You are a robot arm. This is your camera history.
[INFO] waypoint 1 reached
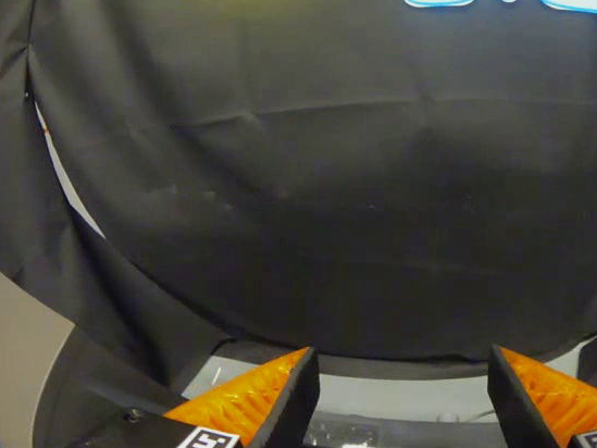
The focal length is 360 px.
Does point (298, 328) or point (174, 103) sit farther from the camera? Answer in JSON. {"answer": "point (298, 328)"}
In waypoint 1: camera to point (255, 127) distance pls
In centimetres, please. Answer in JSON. {"answer_cm": 65.9}
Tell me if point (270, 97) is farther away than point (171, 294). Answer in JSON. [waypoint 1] {"answer": false}
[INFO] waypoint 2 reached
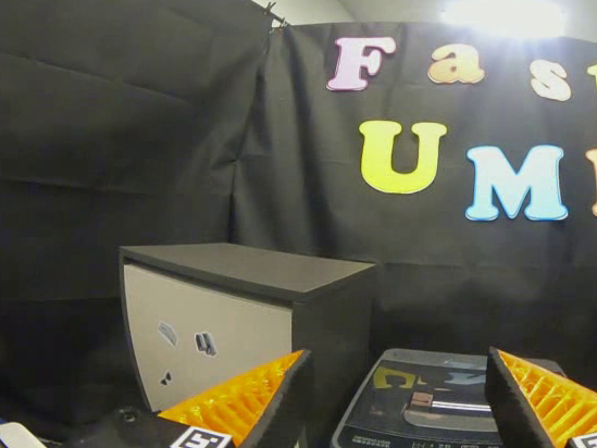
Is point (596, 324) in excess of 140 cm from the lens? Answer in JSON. {"answer": false}
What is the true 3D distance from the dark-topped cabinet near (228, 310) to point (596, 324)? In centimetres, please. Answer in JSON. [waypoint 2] {"answer_cm": 117.3}
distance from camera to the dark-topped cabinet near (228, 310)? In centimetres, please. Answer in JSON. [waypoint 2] {"answer_cm": 48.1}
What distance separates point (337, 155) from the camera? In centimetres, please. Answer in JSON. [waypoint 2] {"answer_cm": 130.9}
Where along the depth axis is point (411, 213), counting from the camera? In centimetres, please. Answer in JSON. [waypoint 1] {"answer_cm": 66.0}
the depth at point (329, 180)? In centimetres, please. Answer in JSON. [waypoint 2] {"answer_cm": 129.9}
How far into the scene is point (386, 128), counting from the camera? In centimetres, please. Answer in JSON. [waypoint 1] {"answer_cm": 57.6}
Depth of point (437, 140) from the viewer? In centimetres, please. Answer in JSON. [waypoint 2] {"answer_cm": 119.9}
